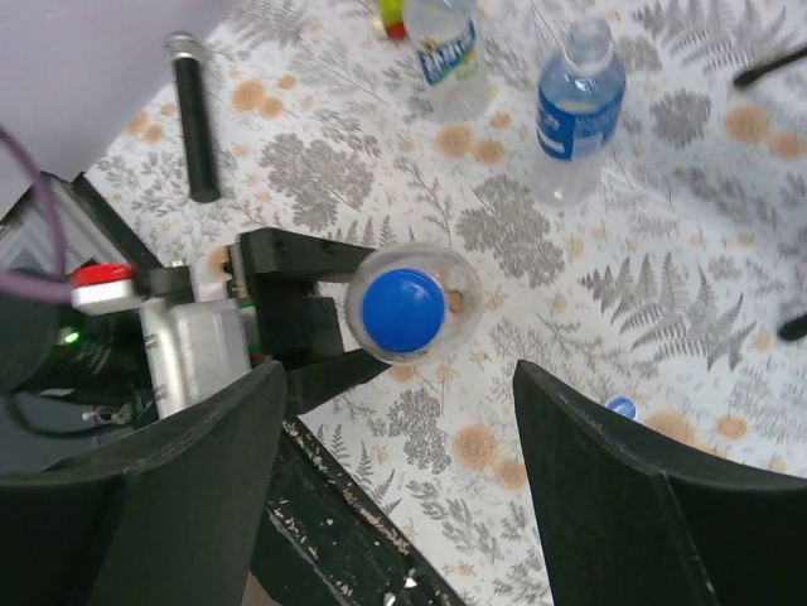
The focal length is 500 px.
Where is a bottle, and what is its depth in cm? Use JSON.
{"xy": [581, 85], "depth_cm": 34.3}
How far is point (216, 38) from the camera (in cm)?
66.0
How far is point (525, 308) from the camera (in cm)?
49.3
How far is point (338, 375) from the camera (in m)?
0.26
